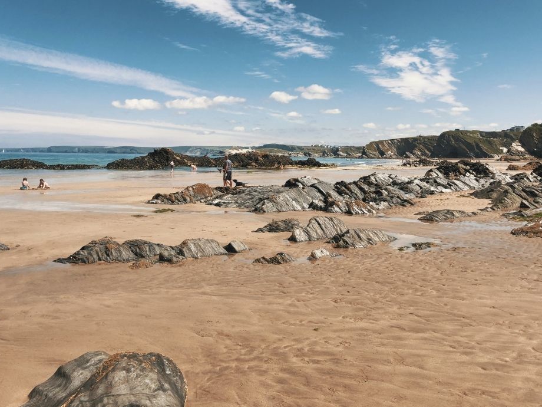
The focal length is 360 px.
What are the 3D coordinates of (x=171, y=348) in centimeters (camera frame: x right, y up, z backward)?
(-157, -228, -569)

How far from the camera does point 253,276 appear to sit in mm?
9581

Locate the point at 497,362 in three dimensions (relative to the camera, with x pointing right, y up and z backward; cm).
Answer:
(335, -235, -530)

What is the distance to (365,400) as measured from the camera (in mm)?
4413

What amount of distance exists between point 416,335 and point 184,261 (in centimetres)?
691

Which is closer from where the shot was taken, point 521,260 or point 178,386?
point 178,386

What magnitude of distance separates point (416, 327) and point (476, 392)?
6.37 ft

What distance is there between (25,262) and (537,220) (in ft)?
69.0

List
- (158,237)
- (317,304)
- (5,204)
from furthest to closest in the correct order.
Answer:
(5,204), (158,237), (317,304)

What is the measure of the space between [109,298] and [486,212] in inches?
825

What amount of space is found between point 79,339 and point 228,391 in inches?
113

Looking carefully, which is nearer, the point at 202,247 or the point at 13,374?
the point at 13,374

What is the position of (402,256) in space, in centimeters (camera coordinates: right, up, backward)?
(424, -170, -1157)

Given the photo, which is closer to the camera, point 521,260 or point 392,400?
point 392,400

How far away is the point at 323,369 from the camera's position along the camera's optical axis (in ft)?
16.8

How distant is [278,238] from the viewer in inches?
559

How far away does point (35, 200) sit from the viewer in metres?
24.6

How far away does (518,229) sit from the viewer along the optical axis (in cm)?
1505

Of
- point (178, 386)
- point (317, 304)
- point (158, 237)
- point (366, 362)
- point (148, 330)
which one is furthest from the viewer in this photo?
point (158, 237)

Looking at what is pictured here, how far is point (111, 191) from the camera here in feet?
101

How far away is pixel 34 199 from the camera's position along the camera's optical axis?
81.8 ft

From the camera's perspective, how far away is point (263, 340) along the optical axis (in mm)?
6039

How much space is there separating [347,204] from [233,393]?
18.1m
